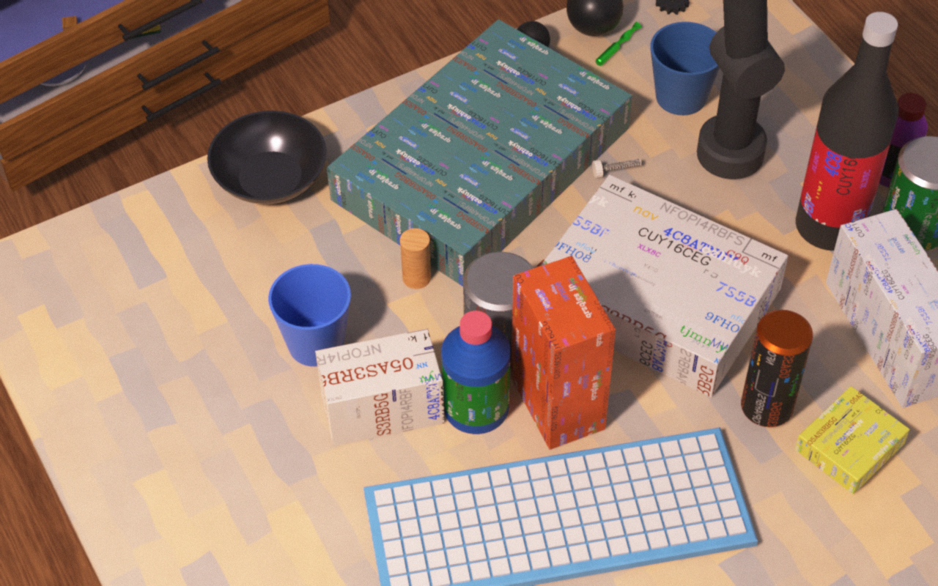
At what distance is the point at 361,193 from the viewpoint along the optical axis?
71.68 inches

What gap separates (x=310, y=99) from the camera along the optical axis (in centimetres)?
317.4

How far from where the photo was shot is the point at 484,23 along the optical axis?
3293mm

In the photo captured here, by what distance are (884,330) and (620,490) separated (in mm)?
316

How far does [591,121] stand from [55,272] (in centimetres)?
60.5

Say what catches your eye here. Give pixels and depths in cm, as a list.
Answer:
- cylinder [415, 258]: 176.3 cm

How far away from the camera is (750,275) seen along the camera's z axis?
1.738m

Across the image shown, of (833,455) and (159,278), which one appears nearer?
(833,455)

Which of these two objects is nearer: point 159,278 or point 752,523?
point 752,523

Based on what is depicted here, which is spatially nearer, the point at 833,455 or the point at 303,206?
the point at 833,455

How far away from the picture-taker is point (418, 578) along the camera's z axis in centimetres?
158.0

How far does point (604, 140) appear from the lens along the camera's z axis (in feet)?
6.240

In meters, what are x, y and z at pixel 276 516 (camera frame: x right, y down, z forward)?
(-0.186, 0.216, 1.640)

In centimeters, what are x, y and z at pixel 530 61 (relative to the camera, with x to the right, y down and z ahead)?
(7.0, -26.4, 192.9)

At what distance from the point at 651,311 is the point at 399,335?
0.844 ft

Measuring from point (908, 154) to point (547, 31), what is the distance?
1.501ft

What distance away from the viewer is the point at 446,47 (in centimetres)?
325.2

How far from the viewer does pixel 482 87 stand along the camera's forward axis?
1905mm
